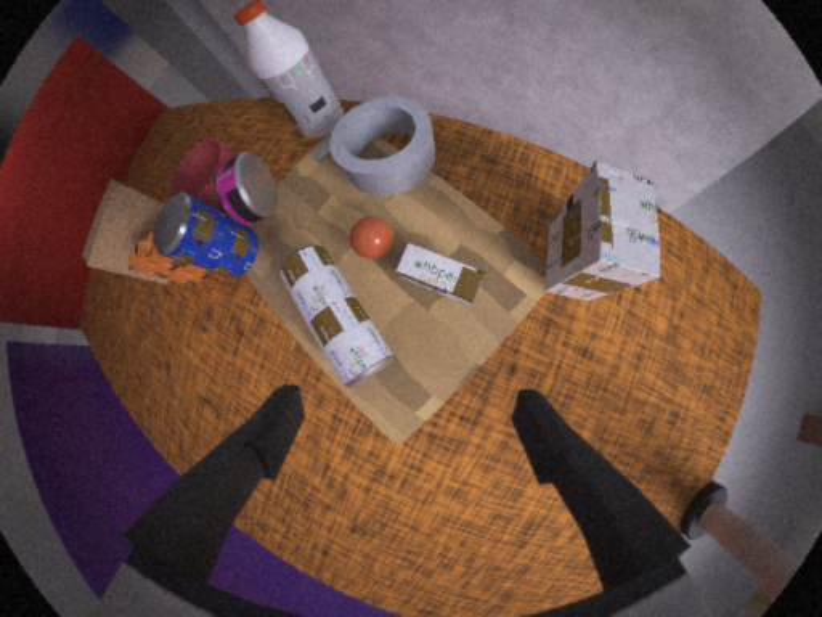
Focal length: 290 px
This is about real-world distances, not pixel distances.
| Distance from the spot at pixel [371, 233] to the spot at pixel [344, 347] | 10.3 cm |
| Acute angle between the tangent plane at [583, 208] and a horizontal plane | 90° |
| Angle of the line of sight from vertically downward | 10° |
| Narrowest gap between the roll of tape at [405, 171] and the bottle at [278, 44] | 4.3 cm |
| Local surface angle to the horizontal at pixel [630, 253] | 0° |
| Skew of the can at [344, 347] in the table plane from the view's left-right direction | 55° |
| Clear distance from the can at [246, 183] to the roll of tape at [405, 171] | 9.4 cm |
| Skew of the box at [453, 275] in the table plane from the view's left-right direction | 24° |
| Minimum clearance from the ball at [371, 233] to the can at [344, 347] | 2.3 cm |
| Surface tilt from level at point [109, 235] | 90° |
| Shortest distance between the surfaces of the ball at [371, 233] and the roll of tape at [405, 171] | 3.5 cm |
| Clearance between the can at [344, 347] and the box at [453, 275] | 4.5 cm |
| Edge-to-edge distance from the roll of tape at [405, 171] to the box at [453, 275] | 7.3 cm |
